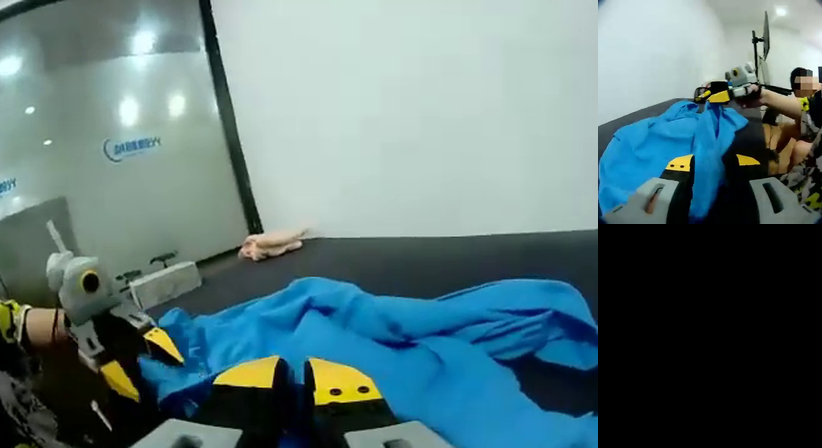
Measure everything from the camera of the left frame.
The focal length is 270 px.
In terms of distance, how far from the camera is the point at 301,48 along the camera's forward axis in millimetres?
708

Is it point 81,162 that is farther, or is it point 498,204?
point 81,162

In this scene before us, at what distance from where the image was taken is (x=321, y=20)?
2.010ft

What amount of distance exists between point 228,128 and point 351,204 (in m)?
0.701

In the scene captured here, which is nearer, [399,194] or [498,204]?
[498,204]

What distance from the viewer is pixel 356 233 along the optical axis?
77.4cm

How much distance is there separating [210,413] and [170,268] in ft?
2.137

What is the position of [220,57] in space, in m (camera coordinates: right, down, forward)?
(-0.376, -0.818, 1.074)

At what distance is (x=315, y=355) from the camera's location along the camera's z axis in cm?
21.1

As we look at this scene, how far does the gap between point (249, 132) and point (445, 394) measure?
3.565ft

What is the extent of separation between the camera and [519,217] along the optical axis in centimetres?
40.1

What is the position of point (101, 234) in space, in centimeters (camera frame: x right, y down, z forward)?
(-74.3, 3.1, 80.1)

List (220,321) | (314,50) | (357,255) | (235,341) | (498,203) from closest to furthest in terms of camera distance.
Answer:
1. (235,341)
2. (220,321)
3. (498,203)
4. (357,255)
5. (314,50)

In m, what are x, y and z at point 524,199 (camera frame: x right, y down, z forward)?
(0.444, -0.055, 0.384)

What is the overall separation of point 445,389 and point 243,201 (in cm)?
111.1

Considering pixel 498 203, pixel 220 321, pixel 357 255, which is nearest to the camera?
pixel 220 321

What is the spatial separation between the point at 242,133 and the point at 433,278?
0.984m

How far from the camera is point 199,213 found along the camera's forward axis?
41.52 inches

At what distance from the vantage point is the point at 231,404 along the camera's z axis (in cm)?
6.6

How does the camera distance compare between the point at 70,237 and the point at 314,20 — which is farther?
the point at 70,237

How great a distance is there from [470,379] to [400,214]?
53.9 centimetres

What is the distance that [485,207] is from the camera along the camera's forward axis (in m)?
0.462

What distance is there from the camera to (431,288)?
1.086 ft
